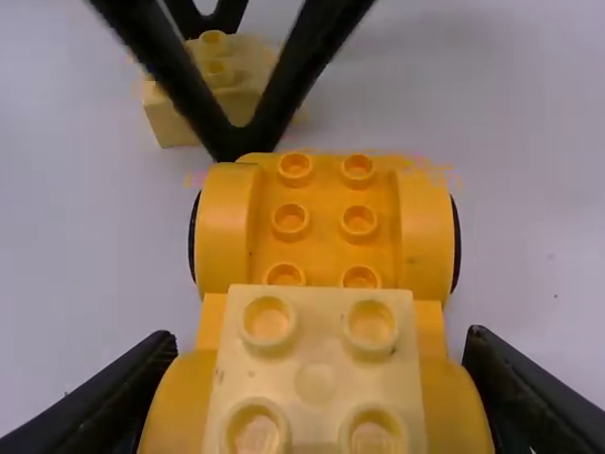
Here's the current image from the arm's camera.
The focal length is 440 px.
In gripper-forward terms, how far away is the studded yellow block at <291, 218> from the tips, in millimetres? Approximately 20 millimeters
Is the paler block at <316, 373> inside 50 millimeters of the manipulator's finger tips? Yes
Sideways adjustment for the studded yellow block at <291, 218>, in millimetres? 7 millimeters left
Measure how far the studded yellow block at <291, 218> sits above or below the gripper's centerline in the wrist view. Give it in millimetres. 22 millimeters up
